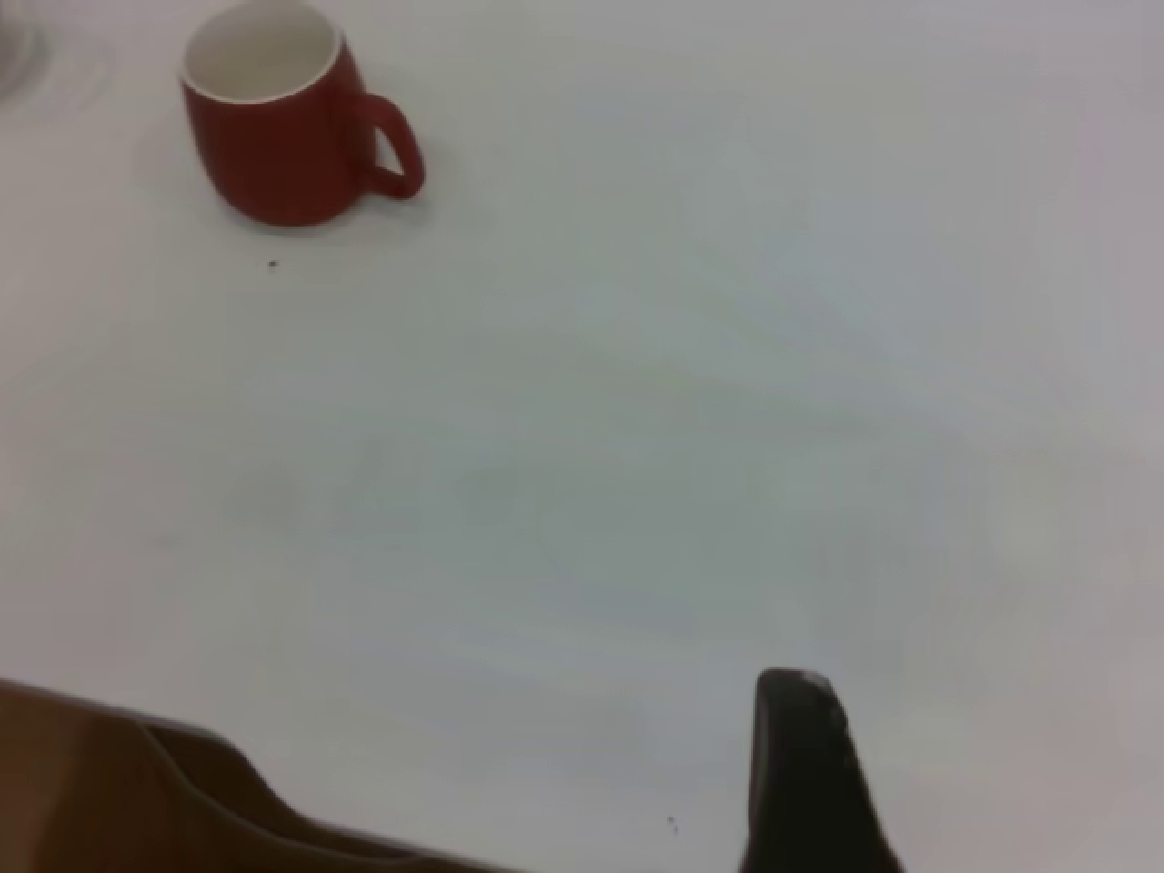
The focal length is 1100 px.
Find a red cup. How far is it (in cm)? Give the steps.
Pixel: (284, 137)
Edge pixels: (193, 138), (366, 89)
Apparent size = sqrt((366 - 193)^2 + (138 - 89)^2) = 180 px
True size ≈ 9.3 cm
Depth = focal length * true size / apparent size = 1100 * 9.3 / 180 = 56.8 cm
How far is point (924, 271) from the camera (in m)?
0.590
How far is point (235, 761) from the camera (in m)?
0.469
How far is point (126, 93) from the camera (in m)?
0.667
